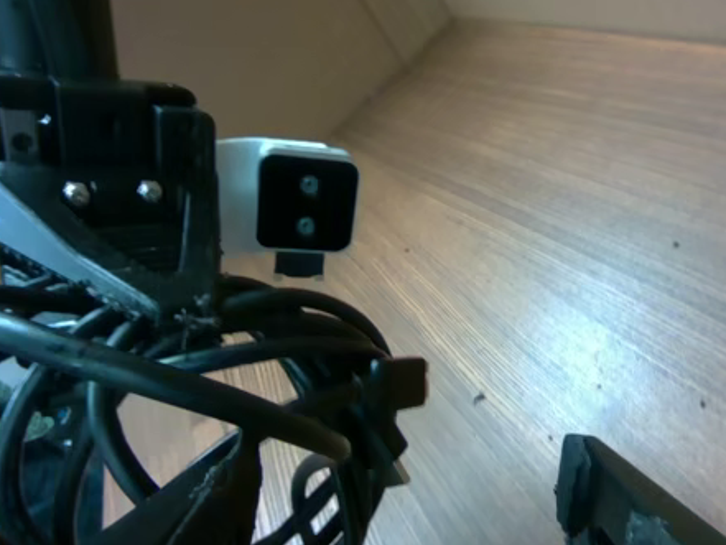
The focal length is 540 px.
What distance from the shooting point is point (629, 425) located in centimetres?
32.0

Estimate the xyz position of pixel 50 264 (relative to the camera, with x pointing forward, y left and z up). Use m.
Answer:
(0.156, 0.086, 0.002)

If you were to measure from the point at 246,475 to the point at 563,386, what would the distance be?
32.1cm

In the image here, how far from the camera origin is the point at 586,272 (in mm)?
407

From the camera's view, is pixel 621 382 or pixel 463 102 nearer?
pixel 621 382

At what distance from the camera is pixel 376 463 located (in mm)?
161

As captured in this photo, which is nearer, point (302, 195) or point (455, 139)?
point (302, 195)

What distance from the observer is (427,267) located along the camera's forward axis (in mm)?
532

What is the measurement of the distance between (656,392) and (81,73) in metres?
0.349

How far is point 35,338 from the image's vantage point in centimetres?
11.3

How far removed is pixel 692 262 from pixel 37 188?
0.378 meters

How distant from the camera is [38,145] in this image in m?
0.182

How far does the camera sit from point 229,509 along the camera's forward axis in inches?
3.25

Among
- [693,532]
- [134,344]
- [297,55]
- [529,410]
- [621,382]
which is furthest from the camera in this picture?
[297,55]

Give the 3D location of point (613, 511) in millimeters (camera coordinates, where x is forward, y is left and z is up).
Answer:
(71, -35, -33)

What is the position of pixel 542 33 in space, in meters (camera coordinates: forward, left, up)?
(0.659, -0.231, 0.307)

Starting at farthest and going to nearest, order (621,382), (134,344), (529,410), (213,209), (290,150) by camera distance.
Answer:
1. (529,410)
2. (621,382)
3. (290,150)
4. (213,209)
5. (134,344)

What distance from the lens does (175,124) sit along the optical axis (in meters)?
0.190

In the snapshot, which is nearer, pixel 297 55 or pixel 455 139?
pixel 455 139

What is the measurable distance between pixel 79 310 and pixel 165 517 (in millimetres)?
107

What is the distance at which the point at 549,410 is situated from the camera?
36.1 cm

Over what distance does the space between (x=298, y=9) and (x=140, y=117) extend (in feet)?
2.196

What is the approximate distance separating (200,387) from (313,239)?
5.17 inches
